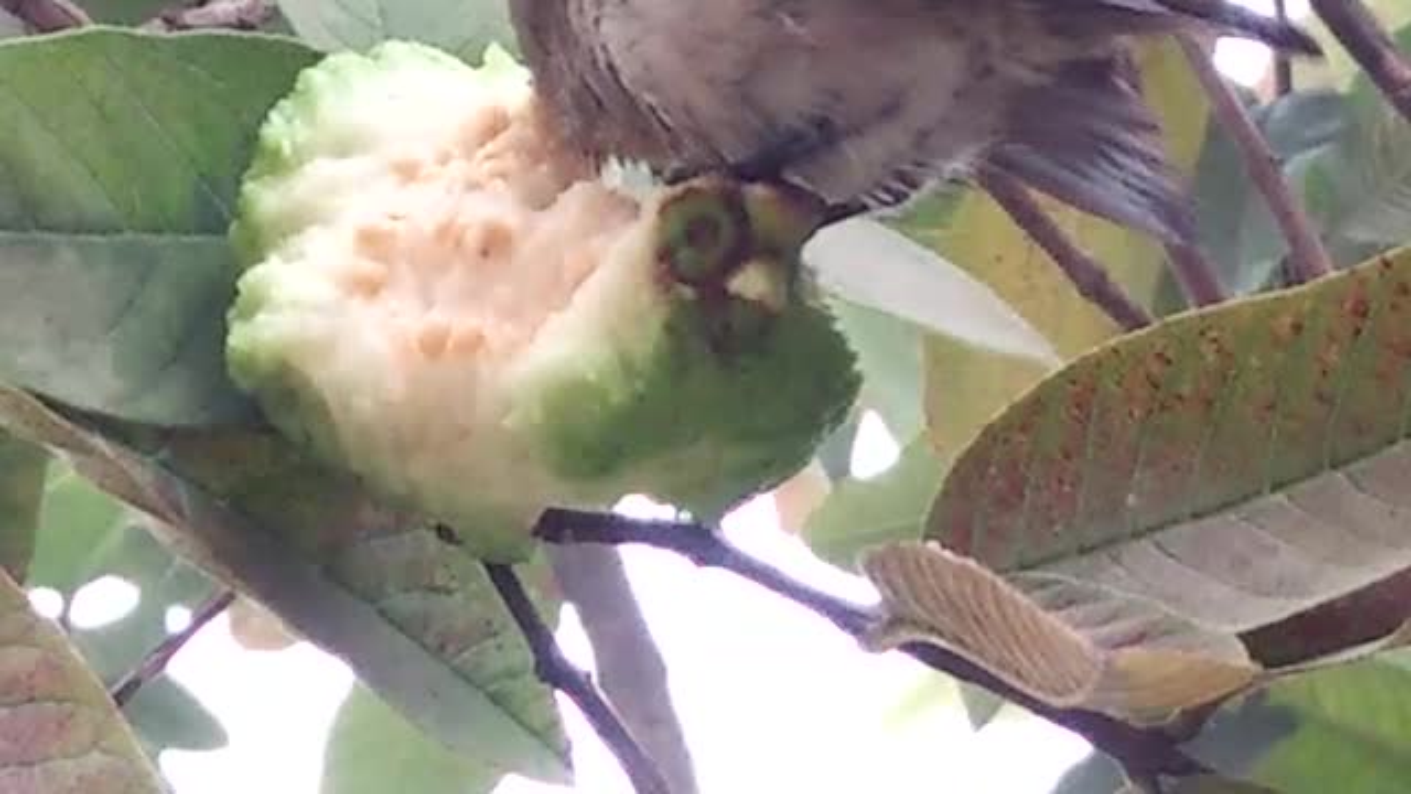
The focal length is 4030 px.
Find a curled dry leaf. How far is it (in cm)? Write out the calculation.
Position in the image: (1057, 636)
Edge pixels: (863, 570), (1246, 684)
Apparent size = √((1246 - 863)² + (684 - 570)²) = 400 px
Physical size ≈ 3.8 cm
Depth = focal length × physical size / apparent size = 4030 × 3.8 / 400 = 38.3 cm
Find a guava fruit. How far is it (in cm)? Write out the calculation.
Position in the image: (514, 307)
Edge pixels: (241, 206), (836, 422)
Apparent size = √((836 - 241)² + (422 - 206)²) = 633 px
Physical size ≈ 6.5 cm
Depth = focal length × physical size / apparent size = 4030 × 6.5 / 633 = 41.4 cm
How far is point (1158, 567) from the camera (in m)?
0.407
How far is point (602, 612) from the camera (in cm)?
51.5
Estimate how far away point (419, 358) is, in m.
0.415
